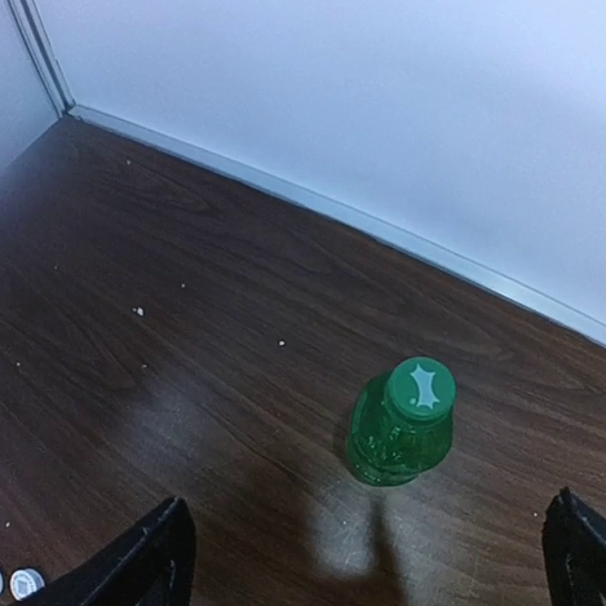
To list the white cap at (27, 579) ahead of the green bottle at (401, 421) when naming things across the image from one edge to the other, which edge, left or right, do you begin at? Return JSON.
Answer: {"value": "left"}
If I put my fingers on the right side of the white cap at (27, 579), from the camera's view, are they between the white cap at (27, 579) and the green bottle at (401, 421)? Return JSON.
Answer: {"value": "yes"}
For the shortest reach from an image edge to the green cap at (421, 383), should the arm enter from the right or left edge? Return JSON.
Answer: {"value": "right"}
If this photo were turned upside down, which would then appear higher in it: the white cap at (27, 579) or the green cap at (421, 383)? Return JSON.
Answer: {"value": "the white cap"}
